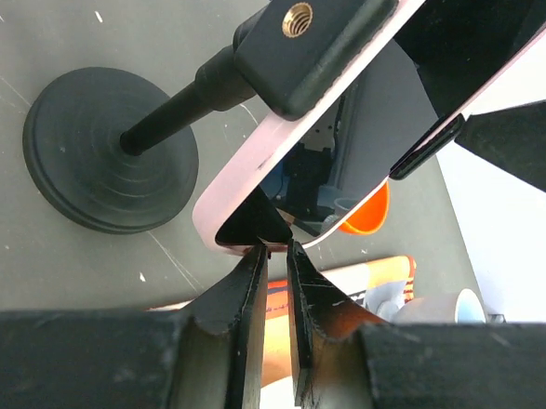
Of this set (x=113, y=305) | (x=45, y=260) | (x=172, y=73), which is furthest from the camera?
(x=172, y=73)

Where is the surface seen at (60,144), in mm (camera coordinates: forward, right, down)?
(210, -124, -35)

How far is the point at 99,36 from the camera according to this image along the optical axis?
0.254 metres

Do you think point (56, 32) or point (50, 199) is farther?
point (56, 32)

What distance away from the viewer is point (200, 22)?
1.061 ft

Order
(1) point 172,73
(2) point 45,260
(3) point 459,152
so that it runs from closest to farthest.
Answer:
1. (2) point 45,260
2. (1) point 172,73
3. (3) point 459,152

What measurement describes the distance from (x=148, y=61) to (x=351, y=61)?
241mm

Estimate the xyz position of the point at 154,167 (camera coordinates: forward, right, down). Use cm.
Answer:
(24.7, -8.0, -2.5)

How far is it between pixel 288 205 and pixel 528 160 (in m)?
0.105

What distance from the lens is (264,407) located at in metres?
0.246

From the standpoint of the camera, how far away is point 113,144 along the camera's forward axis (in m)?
0.230

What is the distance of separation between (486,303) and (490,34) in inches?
31.24

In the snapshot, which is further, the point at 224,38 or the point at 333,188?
the point at 224,38

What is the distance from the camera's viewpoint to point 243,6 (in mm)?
368

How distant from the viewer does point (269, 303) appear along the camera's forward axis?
0.970 feet

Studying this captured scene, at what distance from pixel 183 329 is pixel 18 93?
0.237 metres

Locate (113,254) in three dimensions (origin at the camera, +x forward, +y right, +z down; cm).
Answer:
(23.2, -10.3, 3.2)

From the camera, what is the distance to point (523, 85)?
587 mm

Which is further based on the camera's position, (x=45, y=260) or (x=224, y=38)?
(x=224, y=38)

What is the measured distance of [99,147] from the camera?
0.224 metres

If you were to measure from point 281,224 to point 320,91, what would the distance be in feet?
0.201

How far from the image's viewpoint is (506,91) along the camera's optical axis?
60.7 centimetres

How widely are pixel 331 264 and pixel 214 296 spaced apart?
0.307 metres
